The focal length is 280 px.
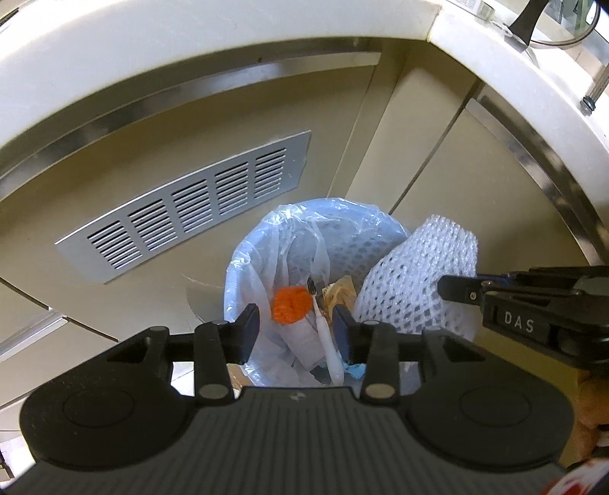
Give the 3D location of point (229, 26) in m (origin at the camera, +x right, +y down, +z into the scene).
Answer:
(-0.030, -0.095, 0.096)

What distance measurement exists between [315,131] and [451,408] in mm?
235

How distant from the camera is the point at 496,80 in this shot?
14.0cm

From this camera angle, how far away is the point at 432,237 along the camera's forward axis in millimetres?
204

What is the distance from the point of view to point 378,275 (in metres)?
0.225

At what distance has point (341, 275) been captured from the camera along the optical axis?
0.408 metres

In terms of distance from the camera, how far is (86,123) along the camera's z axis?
0.107m

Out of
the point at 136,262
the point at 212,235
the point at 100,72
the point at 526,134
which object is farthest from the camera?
the point at 212,235

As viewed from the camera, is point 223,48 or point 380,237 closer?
point 223,48

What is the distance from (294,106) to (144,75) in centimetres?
11.7

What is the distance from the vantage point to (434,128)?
9.27 inches

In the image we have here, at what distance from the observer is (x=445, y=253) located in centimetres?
19.2

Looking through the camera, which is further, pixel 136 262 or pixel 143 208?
pixel 136 262

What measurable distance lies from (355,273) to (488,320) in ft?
0.904

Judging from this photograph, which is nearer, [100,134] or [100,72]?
[100,72]

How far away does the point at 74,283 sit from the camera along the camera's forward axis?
191 millimetres

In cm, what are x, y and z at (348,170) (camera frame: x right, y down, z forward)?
(6.4, -9.0, 34.3)

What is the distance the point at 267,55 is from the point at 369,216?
0.751 feet

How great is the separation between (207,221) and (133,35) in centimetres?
19.0

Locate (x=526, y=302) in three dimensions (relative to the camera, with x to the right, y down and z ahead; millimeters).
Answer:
(112, 30, 103)

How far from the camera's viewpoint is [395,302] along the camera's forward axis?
207 millimetres

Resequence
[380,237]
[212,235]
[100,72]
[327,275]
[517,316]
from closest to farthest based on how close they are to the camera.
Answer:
1. [100,72]
2. [517,316]
3. [212,235]
4. [380,237]
5. [327,275]

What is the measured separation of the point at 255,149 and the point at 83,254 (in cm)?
16.3
